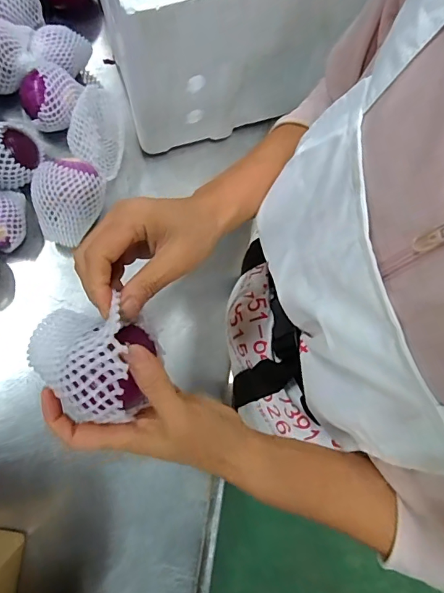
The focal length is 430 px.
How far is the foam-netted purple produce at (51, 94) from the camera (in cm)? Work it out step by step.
Opposite edges: (51, 63), (51, 133)
Physical size ≈ 9.6 cm
Size in pixels = 133 − 63 = 70 px
Distance = focal length × physical size / size in pixels = 430 × 9.6 / 70 = 59.0 cm
